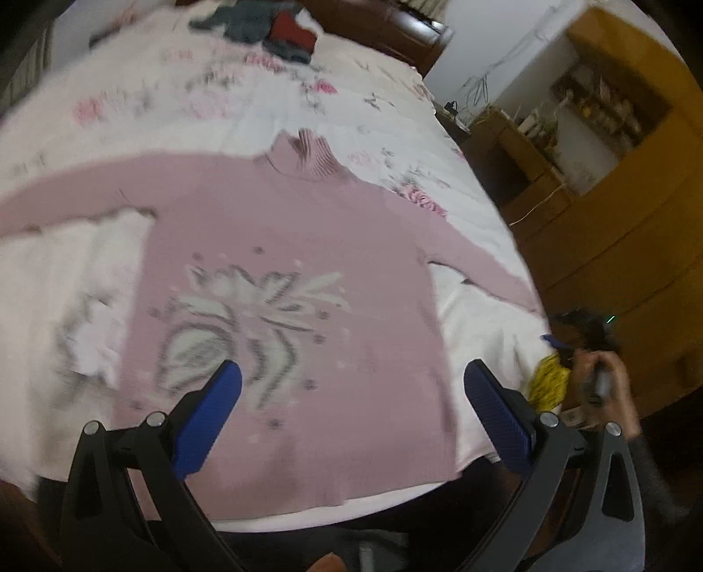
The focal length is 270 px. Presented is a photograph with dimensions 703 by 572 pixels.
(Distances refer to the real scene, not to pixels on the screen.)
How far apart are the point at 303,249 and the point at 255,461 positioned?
0.925 feet

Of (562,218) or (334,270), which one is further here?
(562,218)

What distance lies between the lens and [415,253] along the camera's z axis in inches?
18.64

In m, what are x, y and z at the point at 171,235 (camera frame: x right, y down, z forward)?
(-0.236, -0.070, 0.286)

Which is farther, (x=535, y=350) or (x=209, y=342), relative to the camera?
(x=535, y=350)

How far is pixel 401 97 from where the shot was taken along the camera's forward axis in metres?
1.030

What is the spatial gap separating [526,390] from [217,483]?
0.575 meters

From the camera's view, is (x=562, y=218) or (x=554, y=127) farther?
(x=554, y=127)

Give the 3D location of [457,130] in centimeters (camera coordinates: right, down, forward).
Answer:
(77.3, -119.1, 165.5)

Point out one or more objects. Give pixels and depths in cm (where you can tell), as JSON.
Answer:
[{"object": "dark headboard", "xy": [395, 26]}, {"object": "pink turtleneck sweater", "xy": [286, 246], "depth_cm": 36.8}]

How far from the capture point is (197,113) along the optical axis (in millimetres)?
421

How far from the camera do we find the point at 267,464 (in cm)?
22.2

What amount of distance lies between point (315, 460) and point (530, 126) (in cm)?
243.3

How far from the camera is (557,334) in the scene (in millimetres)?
1272

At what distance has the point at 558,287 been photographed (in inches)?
51.68

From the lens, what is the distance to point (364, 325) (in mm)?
355

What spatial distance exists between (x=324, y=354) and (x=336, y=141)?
1.669 feet

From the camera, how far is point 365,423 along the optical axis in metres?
0.291
